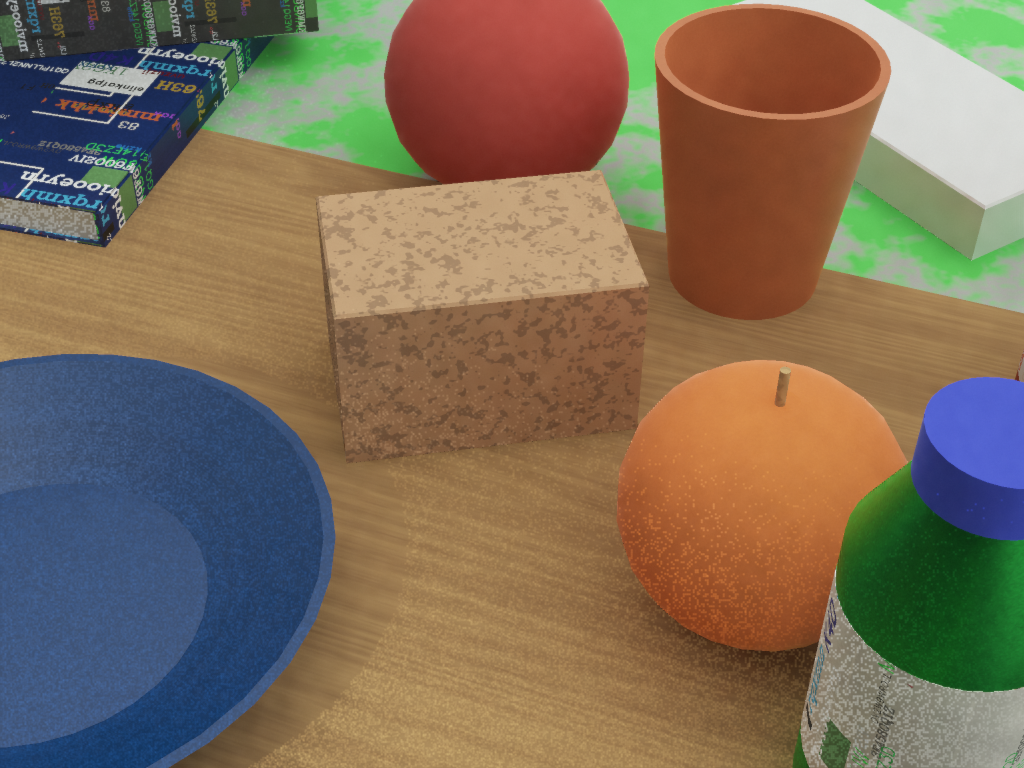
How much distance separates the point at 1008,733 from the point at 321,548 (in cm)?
16.5

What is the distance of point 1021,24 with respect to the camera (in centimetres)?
62.8

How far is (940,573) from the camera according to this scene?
0.28m

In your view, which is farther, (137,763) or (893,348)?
(893,348)

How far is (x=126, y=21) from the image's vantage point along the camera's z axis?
1.845ft

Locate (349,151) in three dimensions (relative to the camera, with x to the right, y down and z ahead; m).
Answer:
(-0.060, -0.086, 0.548)

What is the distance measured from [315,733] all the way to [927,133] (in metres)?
0.31

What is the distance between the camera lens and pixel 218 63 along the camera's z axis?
56.4cm

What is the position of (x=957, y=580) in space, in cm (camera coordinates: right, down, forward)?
(8.2, 3.6, 27.3)

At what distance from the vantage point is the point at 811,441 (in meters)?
0.34

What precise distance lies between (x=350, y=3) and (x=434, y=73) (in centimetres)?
18.0

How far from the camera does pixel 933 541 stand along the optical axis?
10.83 inches

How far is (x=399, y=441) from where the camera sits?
419 mm

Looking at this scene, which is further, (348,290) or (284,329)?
(284,329)

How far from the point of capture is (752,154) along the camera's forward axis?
16.67 inches

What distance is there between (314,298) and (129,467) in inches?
3.75

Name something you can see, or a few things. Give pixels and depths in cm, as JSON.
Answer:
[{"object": "box", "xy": [481, 314], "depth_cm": 39.5}]

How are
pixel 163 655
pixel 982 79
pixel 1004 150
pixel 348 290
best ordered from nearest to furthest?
pixel 163 655 → pixel 348 290 → pixel 1004 150 → pixel 982 79
